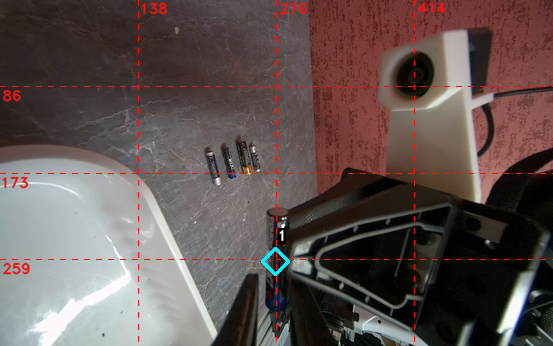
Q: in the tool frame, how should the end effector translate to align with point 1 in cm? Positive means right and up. (+0.0, +1.9)
